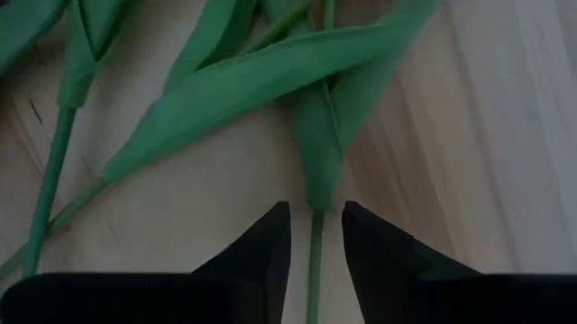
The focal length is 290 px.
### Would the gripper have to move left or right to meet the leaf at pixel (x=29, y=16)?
Left

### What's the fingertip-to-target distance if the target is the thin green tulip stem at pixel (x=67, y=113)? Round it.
Roughly 4 inches

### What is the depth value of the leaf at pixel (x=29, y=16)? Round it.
Roughly 4 inches

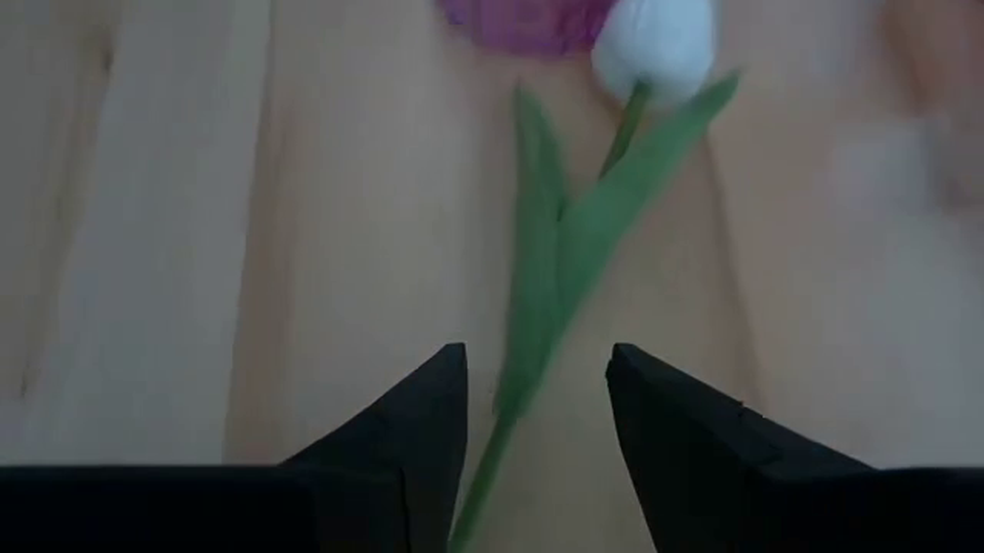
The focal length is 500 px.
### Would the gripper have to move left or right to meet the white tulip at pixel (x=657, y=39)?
Right

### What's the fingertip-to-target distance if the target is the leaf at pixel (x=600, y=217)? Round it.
Roughly 2 inches

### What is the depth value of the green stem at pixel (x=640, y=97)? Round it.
Roughly 6 inches

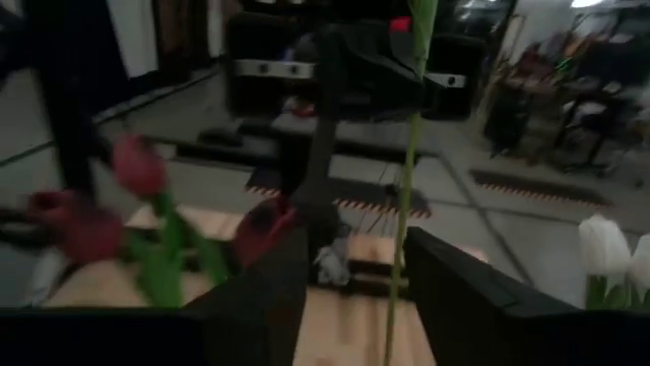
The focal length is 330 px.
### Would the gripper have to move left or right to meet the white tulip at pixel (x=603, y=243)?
Right

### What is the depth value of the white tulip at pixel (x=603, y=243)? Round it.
Roughly 10 inches

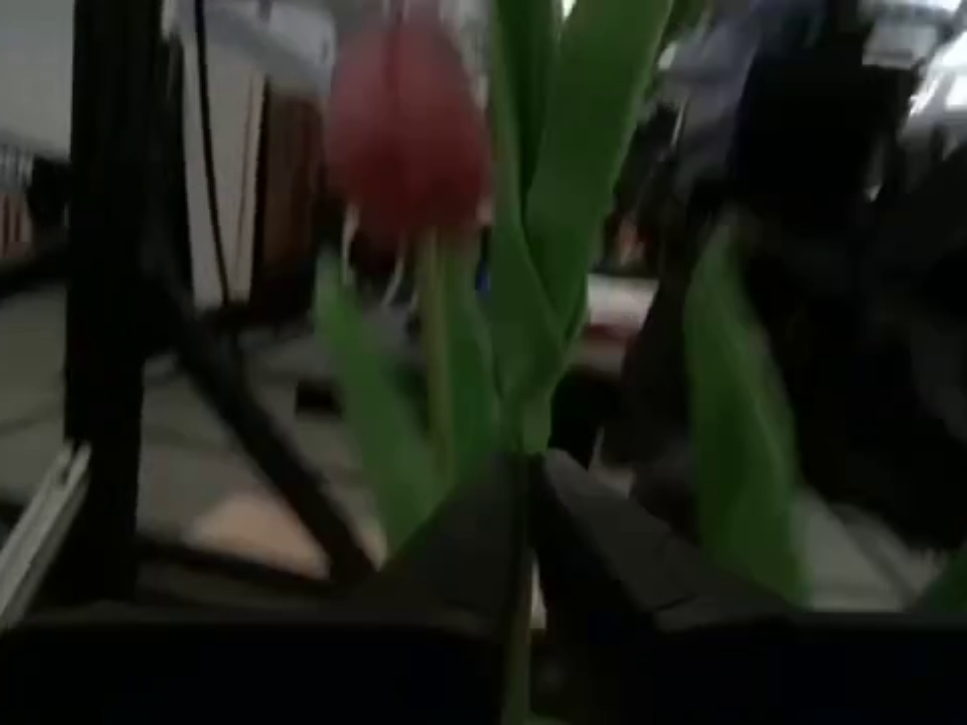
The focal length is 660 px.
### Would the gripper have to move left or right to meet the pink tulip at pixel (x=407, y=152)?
Left

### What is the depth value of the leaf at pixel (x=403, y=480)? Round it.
Roughly 5 inches

